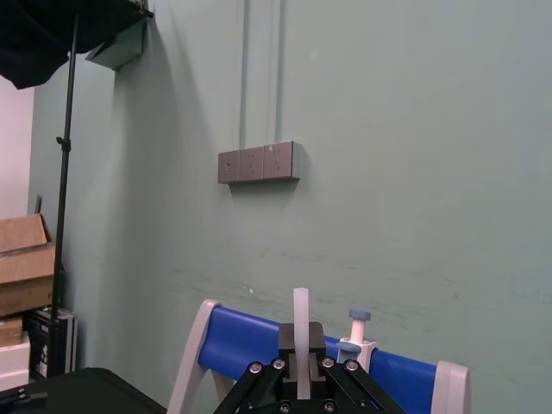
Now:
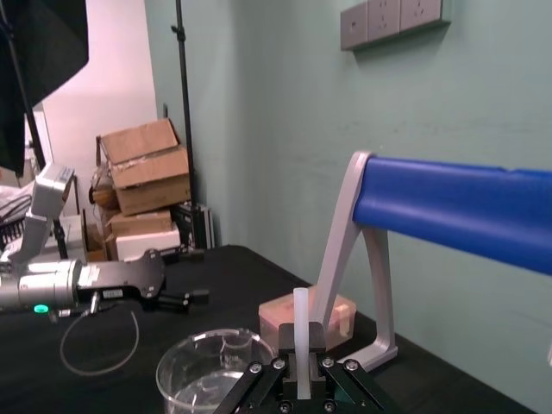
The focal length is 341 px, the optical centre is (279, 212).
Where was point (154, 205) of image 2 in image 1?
[4, 312]
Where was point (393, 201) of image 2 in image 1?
[230, 348]
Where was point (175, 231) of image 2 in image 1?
[25, 344]
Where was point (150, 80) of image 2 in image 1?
[26, 170]
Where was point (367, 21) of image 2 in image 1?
[239, 165]
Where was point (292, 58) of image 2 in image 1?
[177, 179]
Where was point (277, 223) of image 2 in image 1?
[150, 336]
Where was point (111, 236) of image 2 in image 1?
out of view
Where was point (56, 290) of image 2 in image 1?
out of view
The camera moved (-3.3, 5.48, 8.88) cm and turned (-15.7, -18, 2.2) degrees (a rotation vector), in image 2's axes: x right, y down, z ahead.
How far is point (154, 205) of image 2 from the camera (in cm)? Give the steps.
Same point in image 1: (4, 312)
Lens distortion: small
With the camera's turn undone = (4, 312) rotated by (15.7, 18, -2.2) degrees = (157, 214)
Shift in y = 214 - 205 = 9 px, too small to triangulate
Depth by eye: about 182.4 cm
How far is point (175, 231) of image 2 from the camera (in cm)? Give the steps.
Same point in image 1: (25, 344)
Lens distortion: small
With the camera's turn undone = (25, 344) rotated by (15.7, 18, -2.2) degrees = (176, 238)
Shift in y = 238 - 231 = 7 px, too small to triangulate
Depth by eye: about 178.3 cm
